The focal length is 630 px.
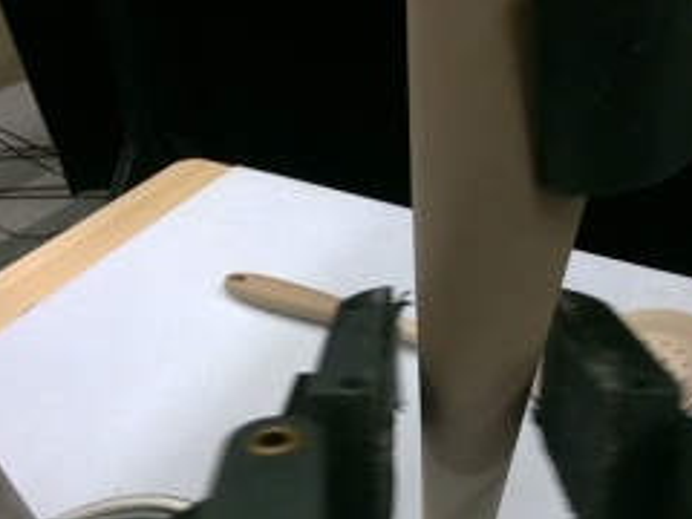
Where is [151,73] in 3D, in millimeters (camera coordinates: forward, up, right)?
(1464, 410, -425)

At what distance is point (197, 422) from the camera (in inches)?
14.51

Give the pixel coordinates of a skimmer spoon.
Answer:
(661, 350)

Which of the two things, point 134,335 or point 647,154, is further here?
point 134,335

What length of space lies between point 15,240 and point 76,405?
155.9 cm

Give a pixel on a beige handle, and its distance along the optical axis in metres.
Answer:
(477,237), 0.069 metres

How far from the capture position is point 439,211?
69 mm

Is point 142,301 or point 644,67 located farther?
point 142,301

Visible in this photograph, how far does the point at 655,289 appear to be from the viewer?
0.439 meters

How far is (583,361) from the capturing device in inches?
3.07

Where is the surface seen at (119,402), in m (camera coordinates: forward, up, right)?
(0.385, -0.086, -0.134)

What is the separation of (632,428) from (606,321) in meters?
0.022

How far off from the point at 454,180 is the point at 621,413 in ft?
0.111

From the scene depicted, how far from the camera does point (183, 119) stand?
5.163ft

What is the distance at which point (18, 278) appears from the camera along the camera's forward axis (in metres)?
0.529

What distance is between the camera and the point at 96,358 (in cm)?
41.8

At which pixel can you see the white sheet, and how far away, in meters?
[157, 382], 0.397 meters

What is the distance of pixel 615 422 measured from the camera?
0.228 ft

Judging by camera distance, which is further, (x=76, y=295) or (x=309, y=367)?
(x=76, y=295)

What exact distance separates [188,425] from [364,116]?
104.9cm
